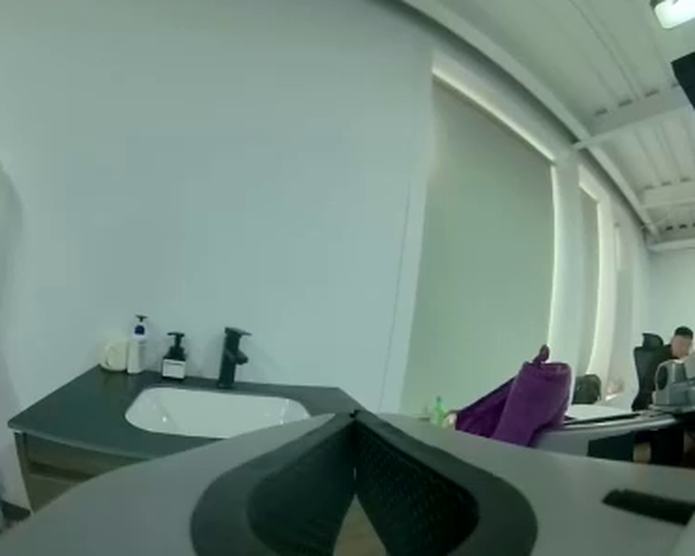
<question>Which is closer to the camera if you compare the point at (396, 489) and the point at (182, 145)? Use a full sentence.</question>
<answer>Between the point at (396, 489) and the point at (182, 145), the one more in the foreground is the point at (396, 489).</answer>
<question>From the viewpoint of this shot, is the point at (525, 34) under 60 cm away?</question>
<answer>no</answer>
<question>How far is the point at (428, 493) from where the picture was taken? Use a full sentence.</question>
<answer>Seen from the camera, the point at (428, 493) lies at a depth of 6.6 cm.</answer>
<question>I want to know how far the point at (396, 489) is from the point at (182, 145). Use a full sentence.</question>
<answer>The distance from the point at (396, 489) to the point at (182, 145) is 109.3 cm.</answer>
